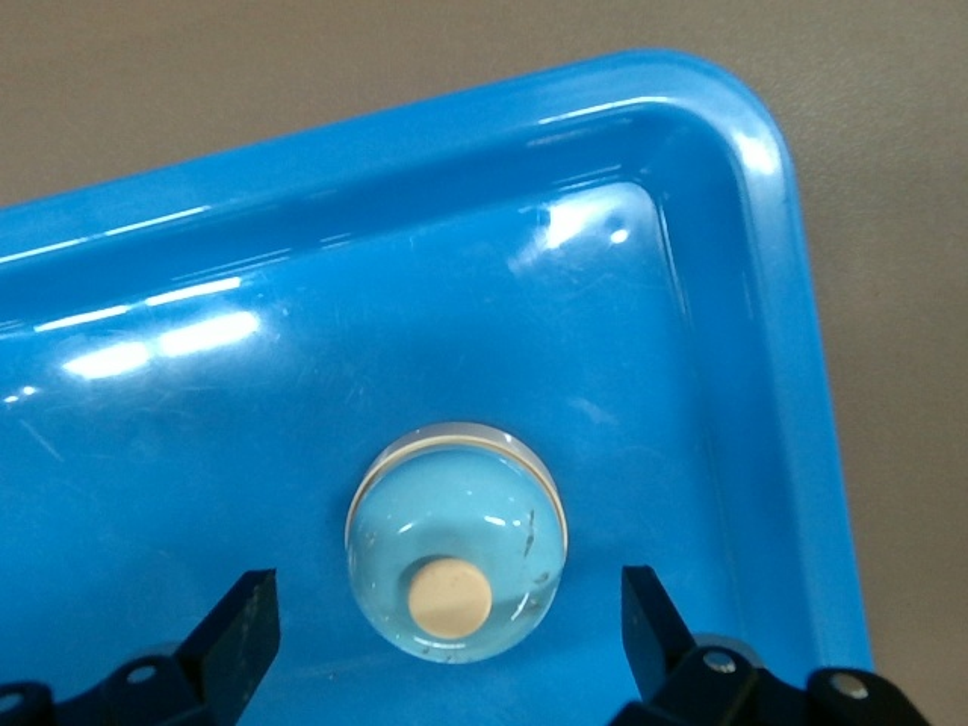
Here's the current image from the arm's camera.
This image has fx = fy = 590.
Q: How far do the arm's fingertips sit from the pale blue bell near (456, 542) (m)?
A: 0.027m
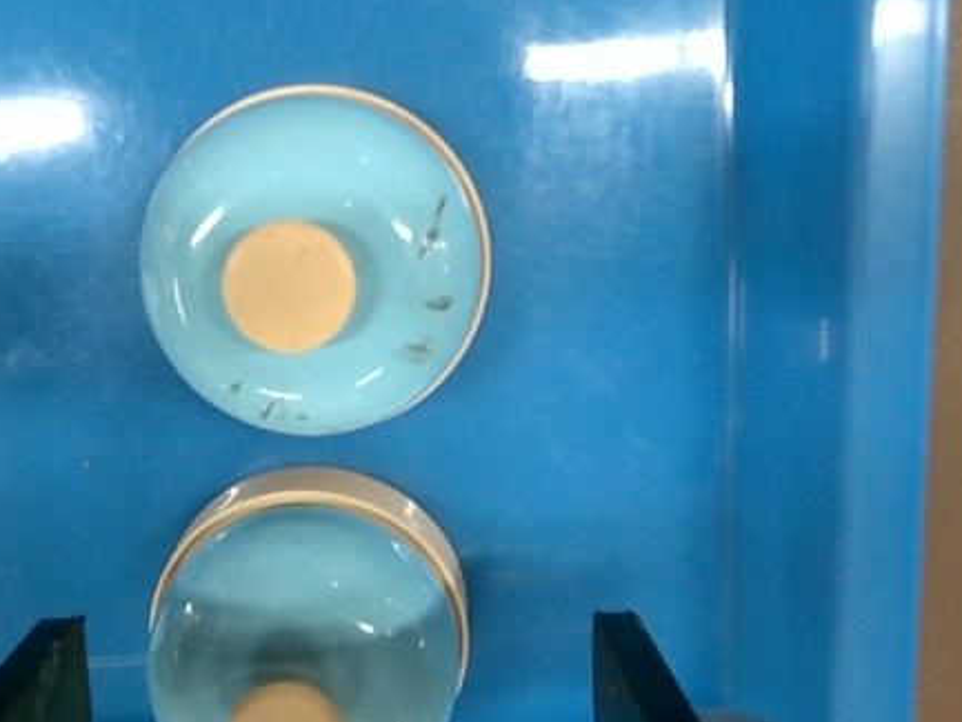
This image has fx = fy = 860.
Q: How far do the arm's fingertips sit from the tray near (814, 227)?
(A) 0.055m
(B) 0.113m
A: (B) 0.113m
